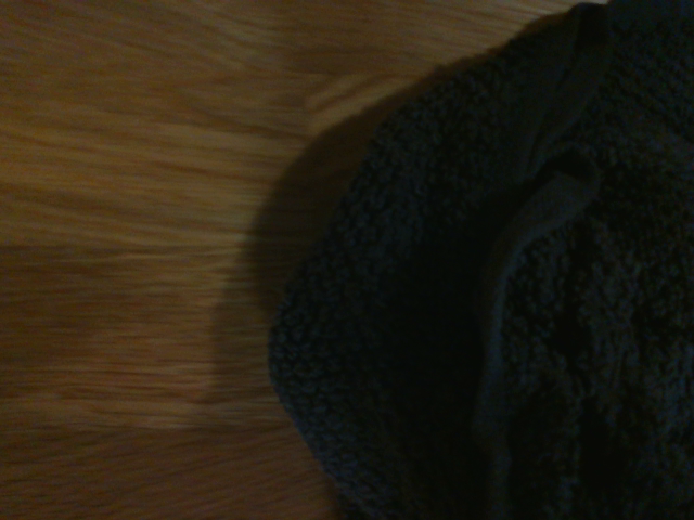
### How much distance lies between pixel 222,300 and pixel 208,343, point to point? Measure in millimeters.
11

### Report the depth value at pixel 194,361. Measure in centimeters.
16.6

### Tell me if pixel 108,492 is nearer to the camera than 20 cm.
Yes

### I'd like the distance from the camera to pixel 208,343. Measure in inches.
6.6

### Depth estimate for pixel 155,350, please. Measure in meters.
0.165

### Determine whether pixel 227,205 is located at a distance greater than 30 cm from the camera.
No

